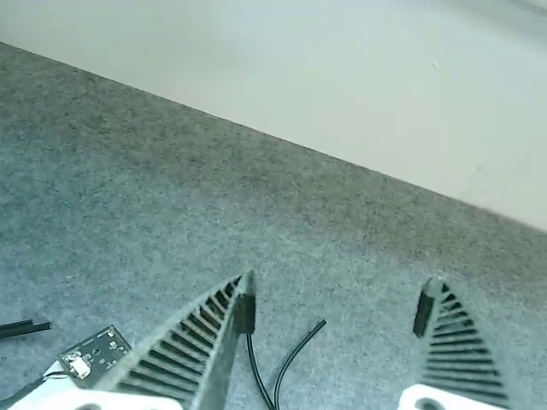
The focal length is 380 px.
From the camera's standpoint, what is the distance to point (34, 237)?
0.34 m

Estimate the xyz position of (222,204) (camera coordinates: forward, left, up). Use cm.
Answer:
(38.4, 6.2, 0.1)

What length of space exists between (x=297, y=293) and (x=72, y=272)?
195 millimetres

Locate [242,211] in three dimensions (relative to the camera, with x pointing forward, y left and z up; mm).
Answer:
(384, 42, -6)

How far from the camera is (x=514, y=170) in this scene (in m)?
0.40

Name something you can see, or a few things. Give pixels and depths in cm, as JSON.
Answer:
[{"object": "small circuit board", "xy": [91, 350], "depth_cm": 30.0}]

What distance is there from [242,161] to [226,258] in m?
0.11

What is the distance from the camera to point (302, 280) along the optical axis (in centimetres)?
36.4

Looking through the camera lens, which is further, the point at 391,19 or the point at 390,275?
the point at 390,275

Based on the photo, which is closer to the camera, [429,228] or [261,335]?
[261,335]

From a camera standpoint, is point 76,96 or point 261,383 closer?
point 261,383

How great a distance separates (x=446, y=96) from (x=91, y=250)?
0.34 m

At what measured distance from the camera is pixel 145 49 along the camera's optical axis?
39.2cm

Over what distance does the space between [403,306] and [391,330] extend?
2.8 centimetres

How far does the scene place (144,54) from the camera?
15.60 inches

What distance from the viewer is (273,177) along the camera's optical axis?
0.41 m

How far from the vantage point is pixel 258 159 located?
0.42m

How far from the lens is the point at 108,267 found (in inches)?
13.27
